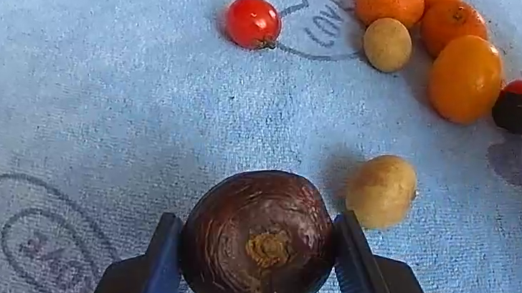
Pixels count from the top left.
Question: In pixel coordinates, is x of the large orange fruit located at 463,89 minus x of the dark brown round fruit located at 256,238 positive or negative?
Answer: positive

Question: In the camera image, which way does the gripper travel when it goes straight from the large orange fruit located at 463,89 over to the dark brown round fruit located at 256,238: right or left?
Answer: left

Question: When painting this scene from back to front, would the large orange fruit located at 463,89 be painted after the dark brown round fruit located at 256,238?
Answer: no

Question: If each object's y is its pixel distance from the top edge of the image, which is farther from zero, the large orange fruit located at 463,89 or the dark brown round fruit located at 256,238?
Answer: the dark brown round fruit

